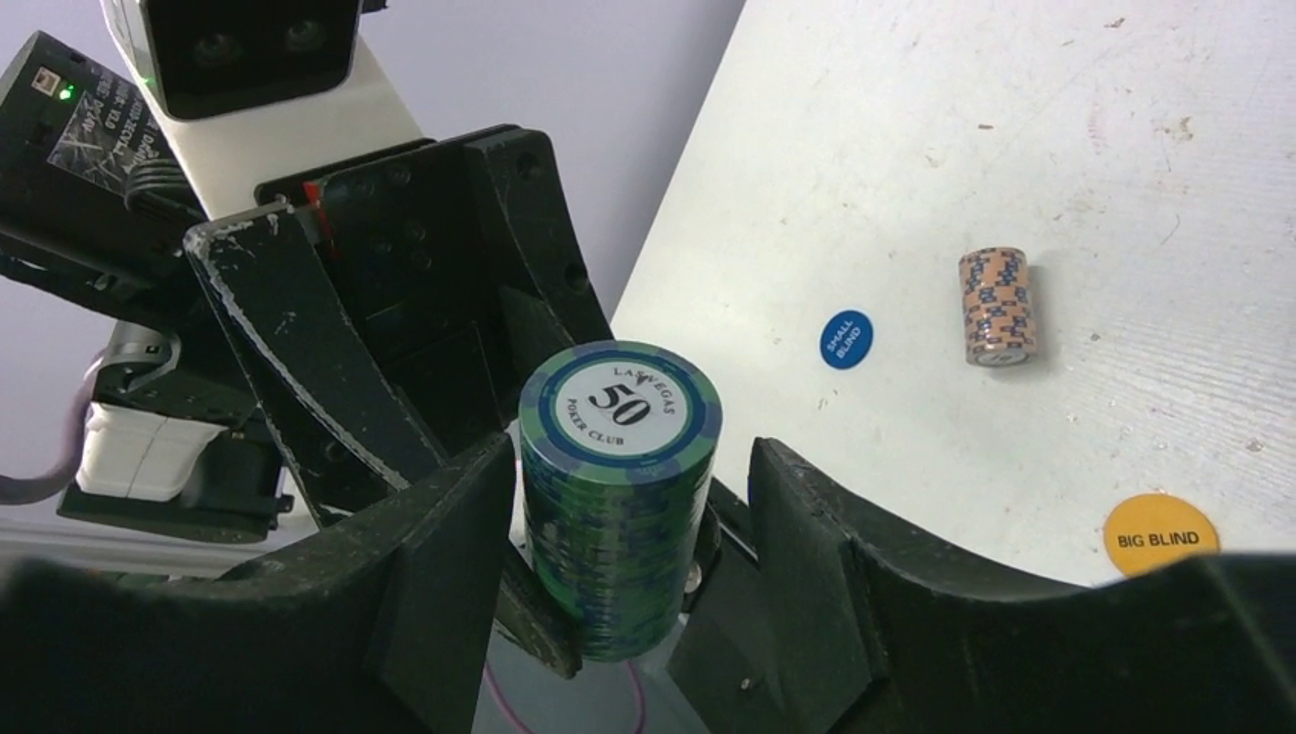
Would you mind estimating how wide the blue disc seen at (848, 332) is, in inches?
1.9 inches
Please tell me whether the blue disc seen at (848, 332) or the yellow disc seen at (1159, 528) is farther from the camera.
the blue disc
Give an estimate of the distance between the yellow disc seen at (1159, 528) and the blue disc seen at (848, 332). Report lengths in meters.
0.248 meters
